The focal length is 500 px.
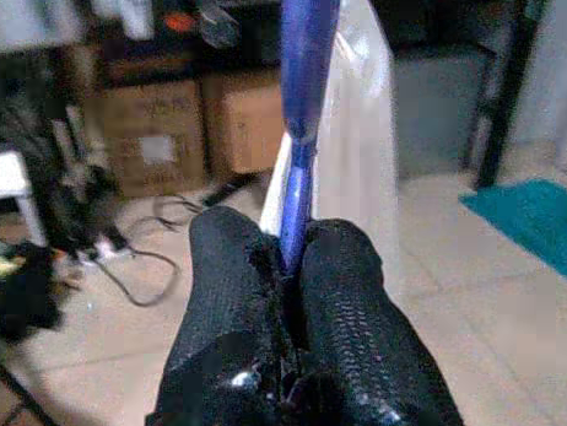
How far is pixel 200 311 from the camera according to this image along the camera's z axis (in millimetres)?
68

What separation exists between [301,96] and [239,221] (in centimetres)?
2.6

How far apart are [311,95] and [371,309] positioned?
0.122 feet

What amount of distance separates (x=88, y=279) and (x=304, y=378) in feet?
4.38

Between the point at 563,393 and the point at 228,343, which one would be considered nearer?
the point at 228,343

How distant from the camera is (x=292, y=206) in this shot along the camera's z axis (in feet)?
0.29

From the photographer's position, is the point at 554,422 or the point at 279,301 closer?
the point at 279,301

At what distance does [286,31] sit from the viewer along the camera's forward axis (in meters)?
0.07

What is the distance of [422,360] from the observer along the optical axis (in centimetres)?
6.8

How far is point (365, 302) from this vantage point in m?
0.07

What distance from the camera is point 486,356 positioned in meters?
1.07

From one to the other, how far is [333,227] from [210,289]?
1.11 inches

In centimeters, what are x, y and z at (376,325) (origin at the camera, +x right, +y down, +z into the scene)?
(1.2, 1.5, 6.7)

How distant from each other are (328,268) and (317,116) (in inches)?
1.17

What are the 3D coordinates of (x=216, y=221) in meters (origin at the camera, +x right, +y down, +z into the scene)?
(-0.013, 0.002, 0.094)

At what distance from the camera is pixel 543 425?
3.211 feet

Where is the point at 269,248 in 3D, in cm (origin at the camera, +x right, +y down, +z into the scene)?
(-0.2, 0.6, 8.0)

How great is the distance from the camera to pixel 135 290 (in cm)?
123.6

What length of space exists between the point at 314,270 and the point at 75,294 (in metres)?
1.29

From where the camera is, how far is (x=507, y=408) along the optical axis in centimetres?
99.9
